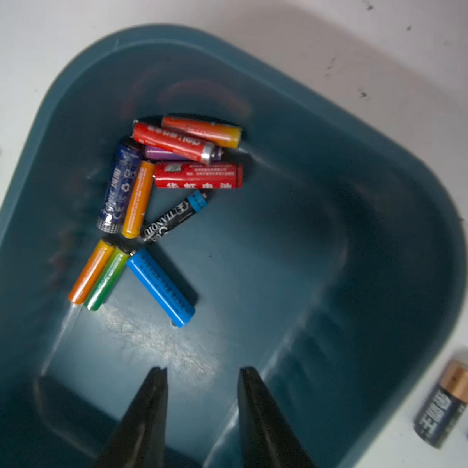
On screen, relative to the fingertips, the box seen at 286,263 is higher.
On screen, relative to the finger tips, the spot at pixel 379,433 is lower.
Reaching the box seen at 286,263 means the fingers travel 5.2 cm right, 0.4 cm up and 6.8 cm forward.
